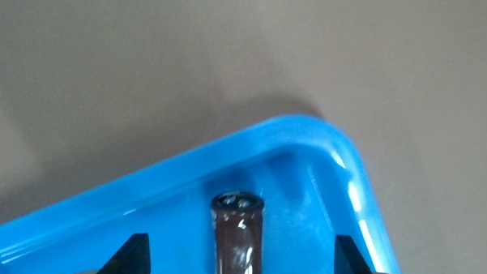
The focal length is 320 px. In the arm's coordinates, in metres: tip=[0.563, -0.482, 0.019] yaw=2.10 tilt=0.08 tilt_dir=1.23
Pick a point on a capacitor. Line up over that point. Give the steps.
Capacitor: pixel (237, 254)
Spot straight below the gripper: (242, 251)
Offset right in the image ≈ -0.003 m
Offset up in the image ≈ 0.001 m
Image right, in the arm's axes = (cos(yaw), sin(yaw)) = (cos(2.10), sin(2.10)) = (-0.505, 0.863)
Image up, in the arm's axes = (-sin(yaw), cos(yaw)) = (-0.863, -0.505)
Move = offset right × image right + offset up × image up = -0.003 × (-0.505, 0.863) + 0.001 × (-0.863, -0.505) = (0.001, -0.003) m
Target = tip + move = (0.563, -0.482) + (0.001, -0.003) = (0.564, -0.485) m
Distance to move = √(0.001² + (-0.003)²) = 0.003 m
Lined up before the move (within 0.02 m)? 0.003 < 0.02, so yes
